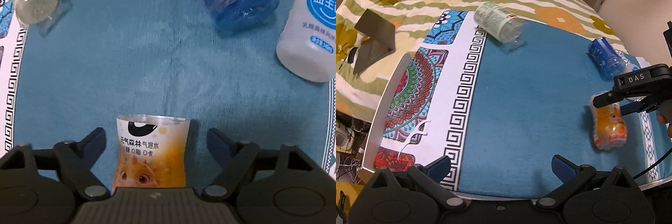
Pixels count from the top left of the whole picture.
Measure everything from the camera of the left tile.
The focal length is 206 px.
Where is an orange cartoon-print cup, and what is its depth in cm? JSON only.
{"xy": [152, 153], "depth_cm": 13.3}
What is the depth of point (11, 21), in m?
0.285
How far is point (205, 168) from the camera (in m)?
0.173
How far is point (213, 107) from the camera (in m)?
0.180
